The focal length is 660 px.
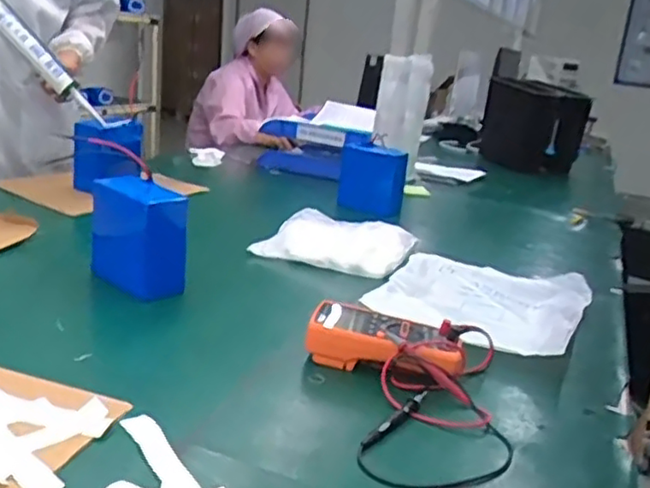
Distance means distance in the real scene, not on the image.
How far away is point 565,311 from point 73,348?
2.297ft

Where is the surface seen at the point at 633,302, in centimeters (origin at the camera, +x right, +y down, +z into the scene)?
(92.3, 17.5, 196.2)

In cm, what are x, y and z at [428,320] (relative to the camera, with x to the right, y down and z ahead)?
(15.0, 11.0, 94.8)

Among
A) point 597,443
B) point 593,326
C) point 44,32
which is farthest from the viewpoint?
point 44,32

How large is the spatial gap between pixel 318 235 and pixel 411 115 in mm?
569

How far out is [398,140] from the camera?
157.9 centimetres

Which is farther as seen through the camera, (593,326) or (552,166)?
(552,166)

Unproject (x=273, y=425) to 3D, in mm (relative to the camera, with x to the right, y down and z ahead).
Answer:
(-52, 181, 661)

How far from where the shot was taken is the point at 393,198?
1418 millimetres

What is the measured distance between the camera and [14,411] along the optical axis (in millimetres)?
613

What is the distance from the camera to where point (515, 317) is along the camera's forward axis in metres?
0.957

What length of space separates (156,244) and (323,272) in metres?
0.285

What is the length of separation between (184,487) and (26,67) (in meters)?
1.020

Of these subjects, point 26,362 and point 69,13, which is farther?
point 69,13

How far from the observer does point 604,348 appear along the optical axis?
918 millimetres

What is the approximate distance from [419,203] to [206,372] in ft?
3.094

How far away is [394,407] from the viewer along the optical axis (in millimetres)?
692

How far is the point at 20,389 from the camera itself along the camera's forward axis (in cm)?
65.0

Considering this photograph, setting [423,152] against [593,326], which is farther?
[423,152]

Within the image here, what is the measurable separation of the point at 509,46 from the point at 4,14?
1866 mm

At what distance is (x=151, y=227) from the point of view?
87.4 centimetres

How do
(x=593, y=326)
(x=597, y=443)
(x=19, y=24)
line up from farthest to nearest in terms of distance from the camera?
1. (x=19, y=24)
2. (x=593, y=326)
3. (x=597, y=443)

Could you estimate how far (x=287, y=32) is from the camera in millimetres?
2106
